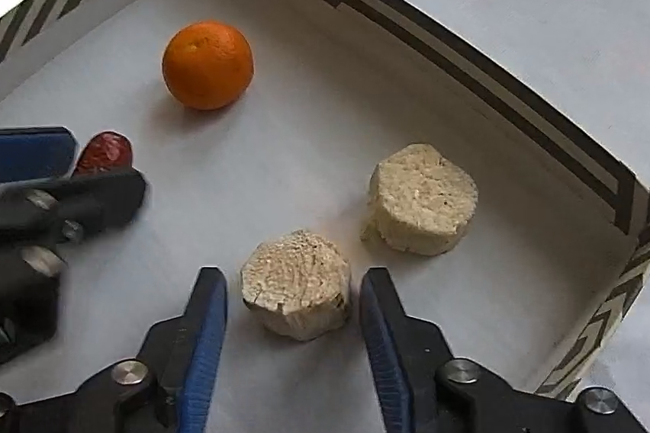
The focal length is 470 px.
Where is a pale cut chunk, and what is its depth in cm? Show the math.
Position in the image: (296, 277)
Edge pixels: (246, 305), (349, 268)
Apparent span = √((349 − 246)² + (305 − 268)²) = 109 px
Actual span ≈ 2.7 cm
Depth = focal length × actual span / apparent span = 470 × 2.7 / 109 = 11.6 cm
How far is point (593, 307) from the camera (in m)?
0.10
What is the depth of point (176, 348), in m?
0.09
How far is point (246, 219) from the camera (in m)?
0.14
